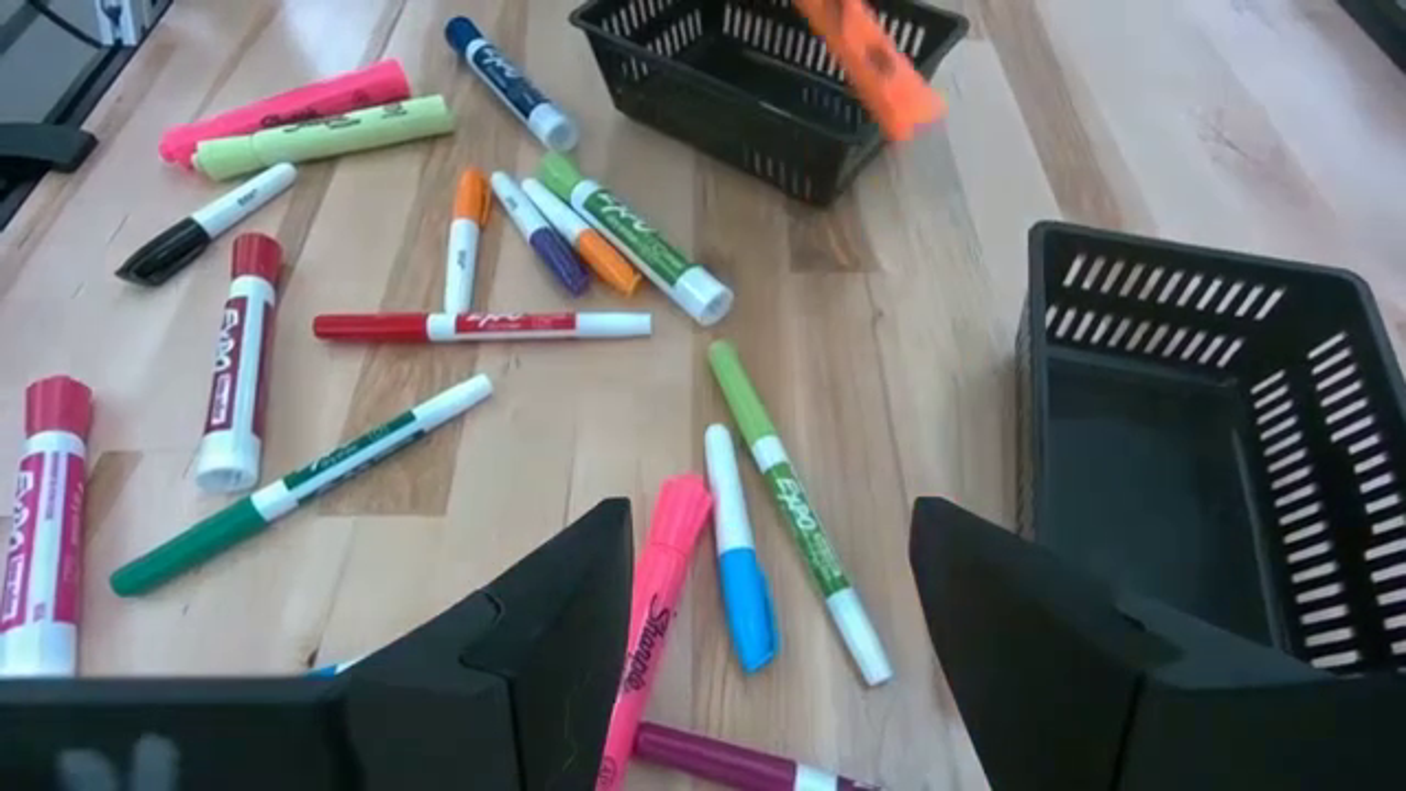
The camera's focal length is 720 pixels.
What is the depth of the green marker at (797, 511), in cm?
26.0
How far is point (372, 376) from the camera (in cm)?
28.2
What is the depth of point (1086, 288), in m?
0.267
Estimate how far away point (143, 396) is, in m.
0.276
